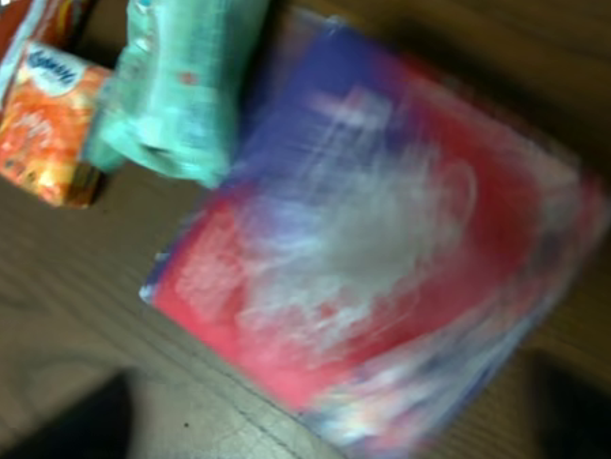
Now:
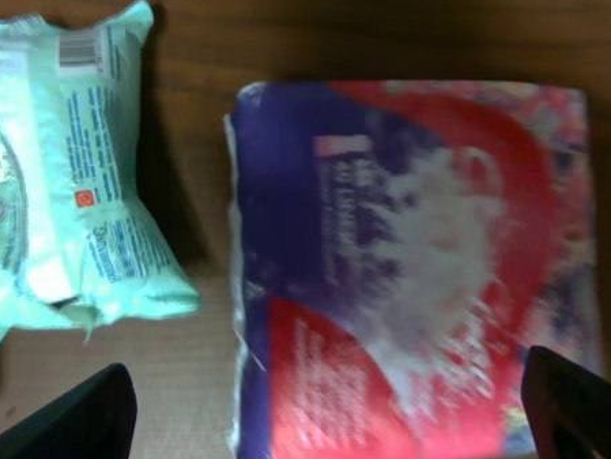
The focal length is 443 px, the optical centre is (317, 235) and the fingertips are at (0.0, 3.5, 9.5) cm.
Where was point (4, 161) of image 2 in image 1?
[154, 36]
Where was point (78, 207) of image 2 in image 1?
[183, 84]
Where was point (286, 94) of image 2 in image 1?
[349, 43]
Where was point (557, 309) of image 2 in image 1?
[446, 349]
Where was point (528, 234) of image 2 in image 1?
[469, 273]
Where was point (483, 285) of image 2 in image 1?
[401, 283]
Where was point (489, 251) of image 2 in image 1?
[425, 259]
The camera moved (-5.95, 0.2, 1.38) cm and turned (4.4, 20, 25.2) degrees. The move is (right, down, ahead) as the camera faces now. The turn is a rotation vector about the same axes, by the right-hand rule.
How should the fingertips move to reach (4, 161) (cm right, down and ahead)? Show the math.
In image 1: (154, 36)
Lens distortion: small
With the camera's turn undone = (154, 36) rotated by (-4.4, -20, -25.2) degrees = (-131, 175)
Shift in x = -131 - 4 = -135 px
Pixels from centre = -131 - 317 = -448 px
Depth = (focal length * move right - pixels from centre * move ahead) / shift = (443 * (-5.95) - (-448) * 1.38) / (-135) = (-2635.85 - (-618.24)) / (-135) = -2017.61 / (-135) = 14.9 cm
Right of the camera = (x - centre x) * depth / focal length = (4 - 317) * 14.9 / 443 = -10.5 cm
Down from the camera = (y - centre y) * depth / focal length = (161 - 235) * 14.9 / 443 = -2.5 cm
Offset = (right, down, depth) - fingertips = (-10.5, -2.5, 14.9) - (0.0, 3.5, 9.5) = (-10.5, -6.0, 5.4) cm
If I closed now, would that point be between the fingertips? no
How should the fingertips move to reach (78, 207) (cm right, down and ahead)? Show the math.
In image 1: (183, 84)
Lens distortion: small
With the camera's turn undone = (183, 84) rotated by (-4.4, -20, -25.2) degrees = (-65, 215)
Shift in x = -65 - 78 = -143 px
Pixels from centre = -65 - 317 = -382 px
Depth = (focal length * move right - pixels from centre * move ahead) / shift = (443 * (-5.95) - (-382) * 1.38) / (-143) = (-2635.85 - (-527.16)) / (-143) = -2108.69 / (-143) = 14.7 cm
Right of the camera = (x - centre x) * depth / focal length = (78 - 317) * 14.7 / 443 = -7.9 cm
Down from the camera = (y - centre y) * depth / focal length = (207 - 235) * 14.7 / 443 = -0.9 cm
Offset = (right, down, depth) - fingertips = (-7.9, -0.9, 14.7) - (0.0, 3.5, 9.5) = (-7.9, -4.4, 5.2) cm
If I closed now, would that point be between the fingertips? no
